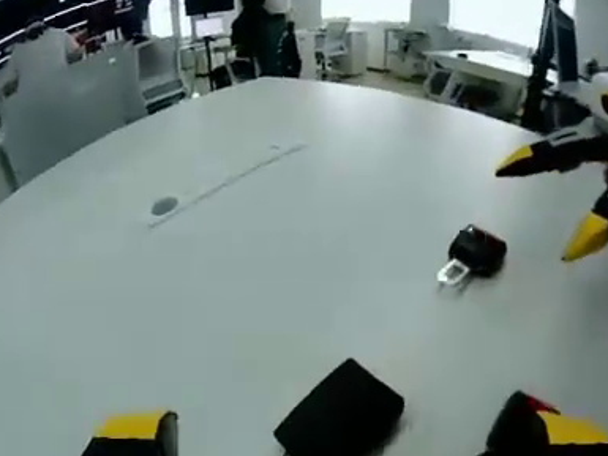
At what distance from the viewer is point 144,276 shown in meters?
0.317

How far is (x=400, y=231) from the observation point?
0.346 metres

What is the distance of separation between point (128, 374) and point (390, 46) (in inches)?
195.96

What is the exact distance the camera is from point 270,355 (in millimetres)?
240

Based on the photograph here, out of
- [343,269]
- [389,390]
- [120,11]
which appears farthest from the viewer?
[120,11]

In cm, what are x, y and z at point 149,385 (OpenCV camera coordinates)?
(-12.5, 11.9, 22.1)

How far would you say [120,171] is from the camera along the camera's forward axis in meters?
0.531

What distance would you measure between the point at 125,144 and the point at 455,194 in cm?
65.6

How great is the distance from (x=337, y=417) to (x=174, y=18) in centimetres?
575.8

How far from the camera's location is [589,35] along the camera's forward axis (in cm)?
242.6

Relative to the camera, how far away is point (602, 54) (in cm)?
240.4

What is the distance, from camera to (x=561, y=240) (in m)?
0.317

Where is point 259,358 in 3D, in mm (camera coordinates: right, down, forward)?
(-35, 98, 239)

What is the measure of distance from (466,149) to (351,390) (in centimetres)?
48.5

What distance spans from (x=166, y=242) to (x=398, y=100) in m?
0.647

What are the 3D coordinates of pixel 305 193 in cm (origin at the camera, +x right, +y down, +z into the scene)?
(0.2, -4.3, 41.7)

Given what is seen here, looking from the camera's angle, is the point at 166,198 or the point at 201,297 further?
the point at 166,198

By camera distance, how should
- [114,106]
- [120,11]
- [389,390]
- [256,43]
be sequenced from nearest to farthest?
1. [389,390]
2. [114,106]
3. [256,43]
4. [120,11]

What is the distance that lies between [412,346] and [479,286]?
97 millimetres

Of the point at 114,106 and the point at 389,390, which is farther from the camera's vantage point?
the point at 114,106

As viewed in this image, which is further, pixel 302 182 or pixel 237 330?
pixel 302 182

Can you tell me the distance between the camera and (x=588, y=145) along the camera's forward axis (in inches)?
8.90

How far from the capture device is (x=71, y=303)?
292 mm
